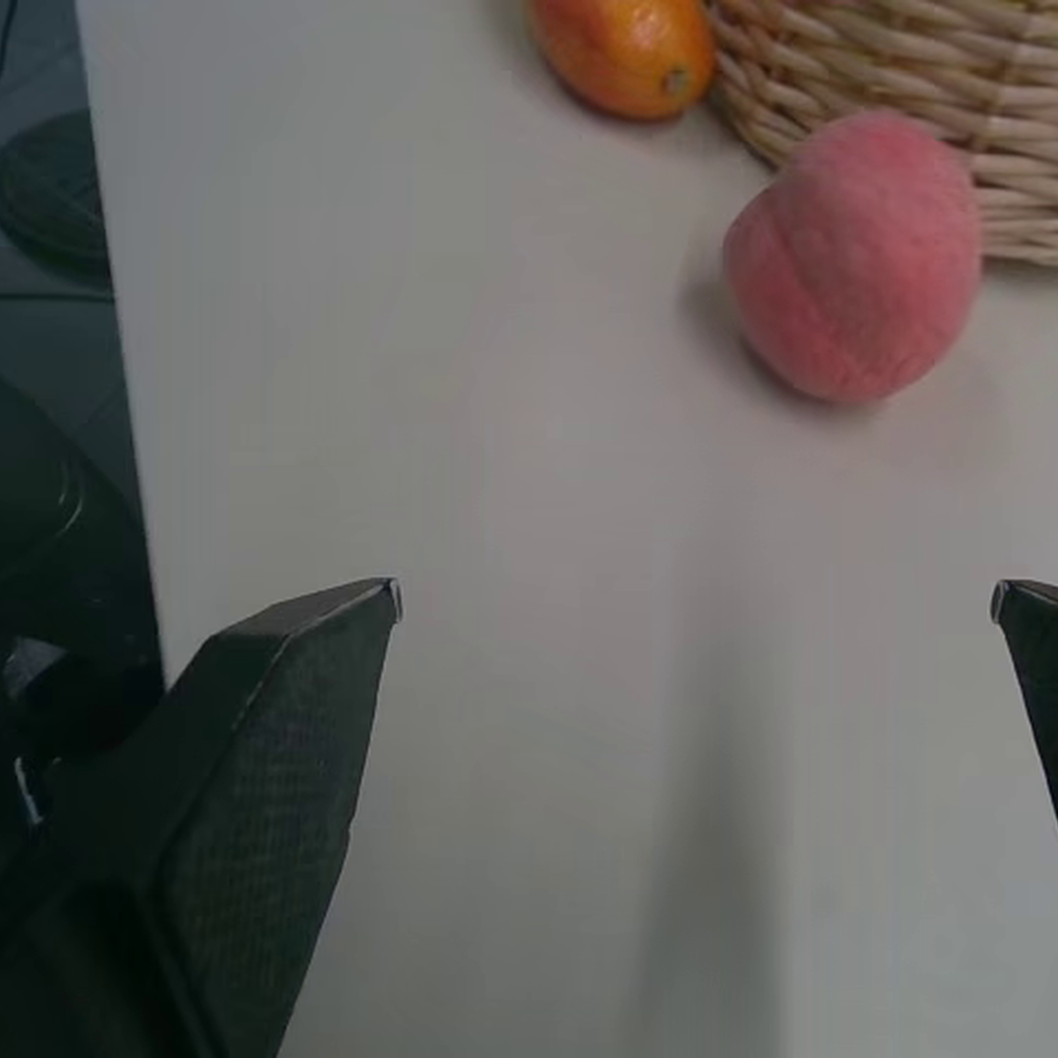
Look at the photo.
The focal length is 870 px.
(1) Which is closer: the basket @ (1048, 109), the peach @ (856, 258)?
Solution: the peach
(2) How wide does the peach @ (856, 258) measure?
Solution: 6.2 cm
